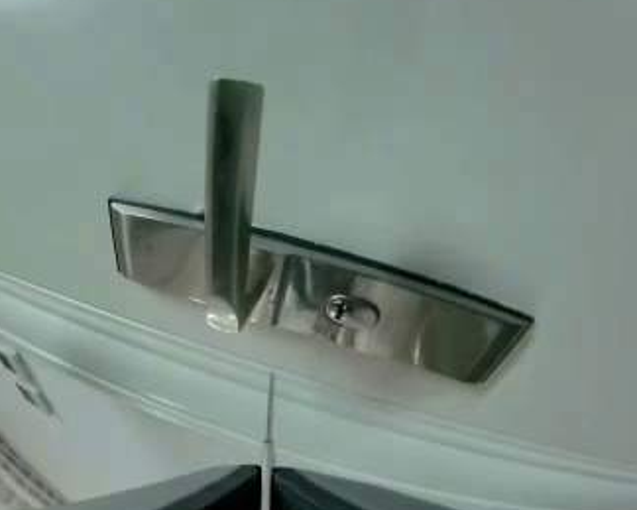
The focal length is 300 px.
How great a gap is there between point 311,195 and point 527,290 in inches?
5.99

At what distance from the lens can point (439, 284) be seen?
0.619ft

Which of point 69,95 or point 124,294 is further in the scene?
point 124,294

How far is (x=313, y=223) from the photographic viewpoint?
186 mm

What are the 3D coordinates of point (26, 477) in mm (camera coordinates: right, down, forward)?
(-1657, 1209, 889)

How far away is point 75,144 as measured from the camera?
7.07 inches

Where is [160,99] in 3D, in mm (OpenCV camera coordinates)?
(-93, -100, 163)

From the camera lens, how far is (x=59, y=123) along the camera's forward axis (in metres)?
0.173

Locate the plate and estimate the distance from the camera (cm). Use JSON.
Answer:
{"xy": [423, 327], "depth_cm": 19.7}

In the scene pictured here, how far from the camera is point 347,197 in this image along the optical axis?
17.6 cm

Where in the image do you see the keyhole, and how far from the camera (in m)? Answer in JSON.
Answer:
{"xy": [341, 316], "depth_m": 0.201}

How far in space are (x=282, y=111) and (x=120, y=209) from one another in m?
0.135

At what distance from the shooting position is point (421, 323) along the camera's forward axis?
19.6 centimetres

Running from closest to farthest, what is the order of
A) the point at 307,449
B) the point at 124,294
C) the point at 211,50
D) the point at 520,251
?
1. the point at 211,50
2. the point at 520,251
3. the point at 124,294
4. the point at 307,449

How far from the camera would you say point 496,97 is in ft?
0.468

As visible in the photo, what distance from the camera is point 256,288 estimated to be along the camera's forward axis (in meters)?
0.199

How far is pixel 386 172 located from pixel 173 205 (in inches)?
5.43

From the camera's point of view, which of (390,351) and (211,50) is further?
(390,351)

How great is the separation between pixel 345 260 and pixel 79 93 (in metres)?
0.219
